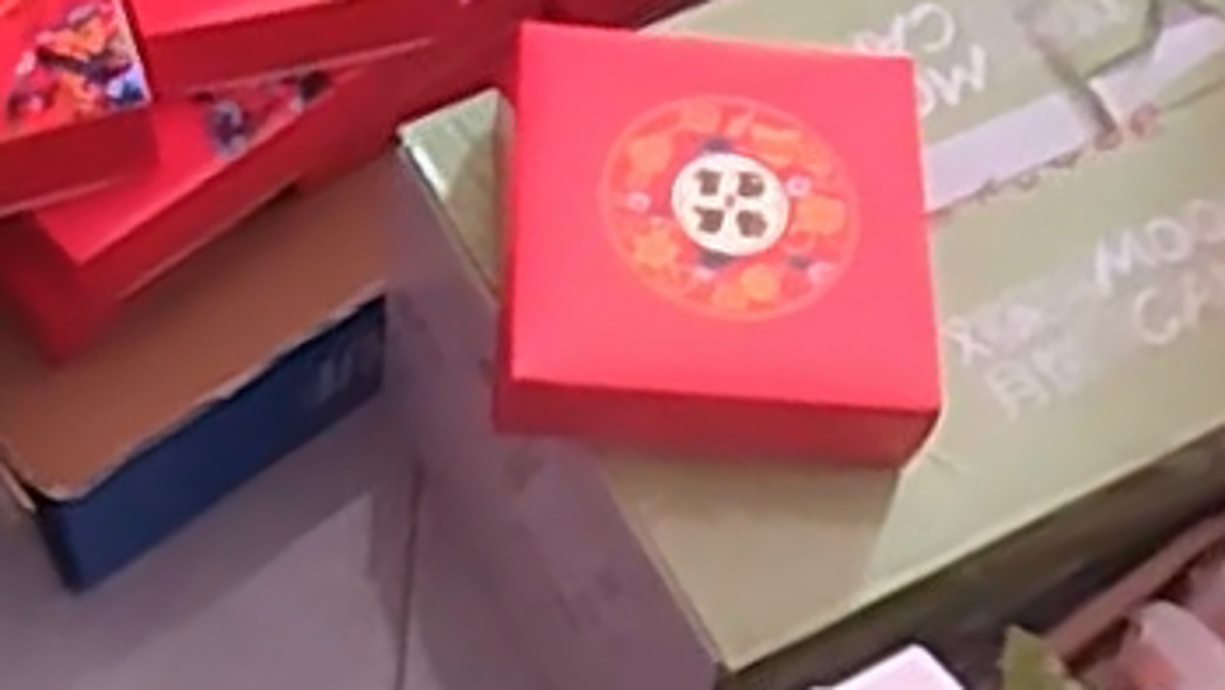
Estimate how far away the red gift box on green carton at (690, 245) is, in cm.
66.2
